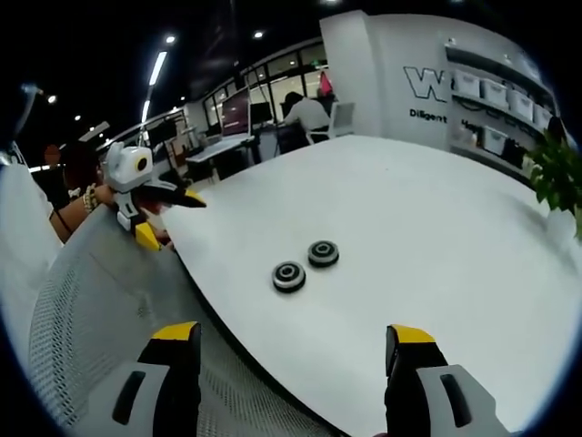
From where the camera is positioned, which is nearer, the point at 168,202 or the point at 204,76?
the point at 168,202

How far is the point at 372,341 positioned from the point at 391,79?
8.916ft

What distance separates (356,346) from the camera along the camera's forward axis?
0.165m

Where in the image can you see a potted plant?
(555, 173)

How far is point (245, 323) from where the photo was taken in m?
0.206

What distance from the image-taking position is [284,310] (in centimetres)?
21.6

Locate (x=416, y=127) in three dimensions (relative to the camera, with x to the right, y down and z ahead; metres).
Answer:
(0.787, -0.659, 0.910)

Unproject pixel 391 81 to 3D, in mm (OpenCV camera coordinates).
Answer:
(1223, -1871, 1619)

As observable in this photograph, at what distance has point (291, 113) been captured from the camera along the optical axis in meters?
1.895

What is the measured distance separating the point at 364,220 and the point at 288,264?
174 millimetres

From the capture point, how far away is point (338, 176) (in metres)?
0.530

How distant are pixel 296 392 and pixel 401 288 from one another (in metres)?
0.174

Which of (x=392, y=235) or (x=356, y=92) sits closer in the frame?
(x=392, y=235)

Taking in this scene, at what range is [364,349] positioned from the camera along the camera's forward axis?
0.528 ft

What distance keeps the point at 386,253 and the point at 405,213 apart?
13.1cm

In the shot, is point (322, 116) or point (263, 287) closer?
point (263, 287)

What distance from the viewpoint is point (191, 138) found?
350.7cm

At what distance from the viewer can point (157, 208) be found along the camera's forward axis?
0.285 m
